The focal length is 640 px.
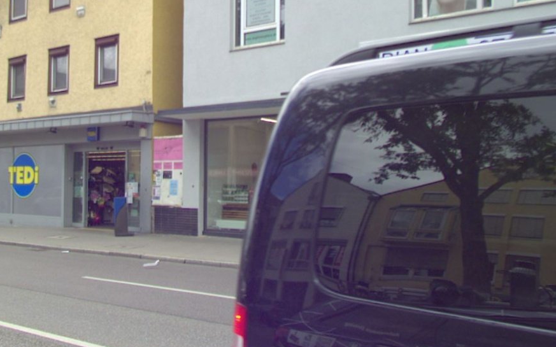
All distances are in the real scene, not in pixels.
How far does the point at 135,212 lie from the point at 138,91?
3463mm

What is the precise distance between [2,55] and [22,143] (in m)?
3.43

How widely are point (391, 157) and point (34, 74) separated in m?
20.5

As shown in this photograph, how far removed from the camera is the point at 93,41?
18766 mm

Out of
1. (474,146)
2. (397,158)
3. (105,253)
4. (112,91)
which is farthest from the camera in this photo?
(112,91)

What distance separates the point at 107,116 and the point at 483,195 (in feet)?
53.7

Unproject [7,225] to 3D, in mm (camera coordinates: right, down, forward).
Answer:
(-9271, 1762, 20679)

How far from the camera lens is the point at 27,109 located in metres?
20.3

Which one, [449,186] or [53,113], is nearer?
[449,186]

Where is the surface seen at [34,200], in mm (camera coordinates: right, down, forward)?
(-8037, 895, 20041)

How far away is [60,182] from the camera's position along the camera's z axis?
63.5ft

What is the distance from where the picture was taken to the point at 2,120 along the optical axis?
21.0 m

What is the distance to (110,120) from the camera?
17.0 metres

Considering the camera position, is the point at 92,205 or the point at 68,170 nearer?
the point at 68,170

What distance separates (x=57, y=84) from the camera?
19.8 meters

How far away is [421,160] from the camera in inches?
69.2

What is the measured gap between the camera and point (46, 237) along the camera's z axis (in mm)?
16746

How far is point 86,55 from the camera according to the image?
61.9ft

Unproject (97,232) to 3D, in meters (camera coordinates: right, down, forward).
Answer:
(-5.29, 1.70, 18.20)

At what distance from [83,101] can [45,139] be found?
6.55 ft

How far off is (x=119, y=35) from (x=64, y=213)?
5681mm

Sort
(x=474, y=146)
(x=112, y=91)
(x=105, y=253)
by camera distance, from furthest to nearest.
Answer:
(x=112, y=91)
(x=105, y=253)
(x=474, y=146)

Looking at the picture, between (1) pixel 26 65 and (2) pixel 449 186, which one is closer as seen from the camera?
(2) pixel 449 186
